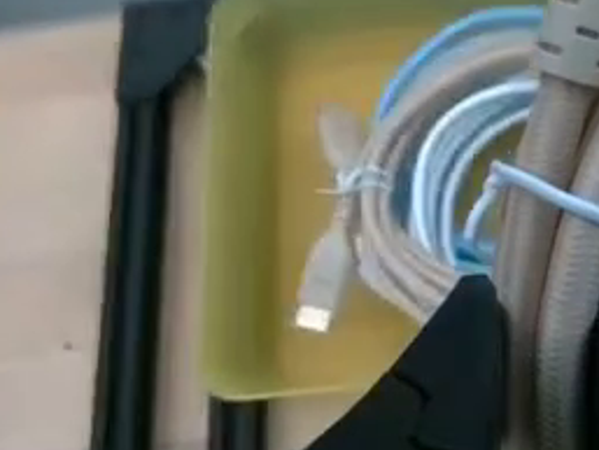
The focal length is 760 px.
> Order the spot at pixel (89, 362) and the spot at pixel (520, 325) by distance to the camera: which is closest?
The spot at pixel (520, 325), I think.
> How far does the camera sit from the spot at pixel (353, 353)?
Estimated at 0.353m.
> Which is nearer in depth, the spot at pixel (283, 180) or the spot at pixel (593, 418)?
Closer: the spot at pixel (593, 418)
